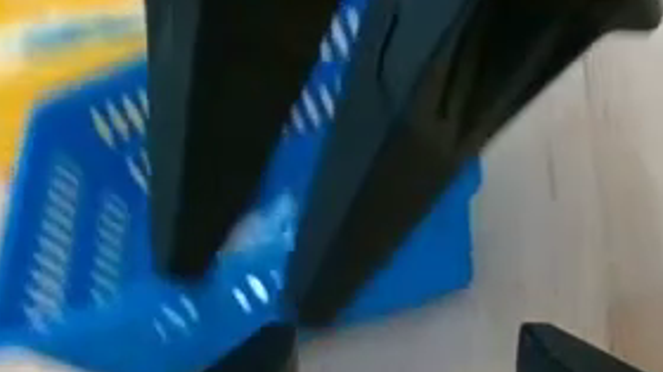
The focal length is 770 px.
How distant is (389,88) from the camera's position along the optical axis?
0.11 m

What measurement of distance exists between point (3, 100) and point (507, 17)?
0.871ft

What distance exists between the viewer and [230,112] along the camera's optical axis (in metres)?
0.14

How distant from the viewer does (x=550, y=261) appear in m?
0.23

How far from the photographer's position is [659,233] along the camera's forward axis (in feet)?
0.74

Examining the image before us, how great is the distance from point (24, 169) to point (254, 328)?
0.335 ft

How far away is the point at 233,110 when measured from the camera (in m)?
0.14

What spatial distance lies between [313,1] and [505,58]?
48mm

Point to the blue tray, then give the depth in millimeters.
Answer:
(147,335), 228 millimeters

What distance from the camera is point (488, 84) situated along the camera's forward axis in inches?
4.85

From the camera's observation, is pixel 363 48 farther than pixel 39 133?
No

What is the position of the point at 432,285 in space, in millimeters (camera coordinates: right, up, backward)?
(30, -30, -231)

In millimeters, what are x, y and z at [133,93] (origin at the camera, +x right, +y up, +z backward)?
(-74, 34, -292)

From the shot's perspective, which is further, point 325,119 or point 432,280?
point 325,119

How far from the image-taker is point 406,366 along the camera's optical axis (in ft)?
0.75

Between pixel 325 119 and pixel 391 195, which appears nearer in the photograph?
pixel 391 195

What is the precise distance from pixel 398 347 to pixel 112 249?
122mm

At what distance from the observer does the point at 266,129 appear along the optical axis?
0.15 meters
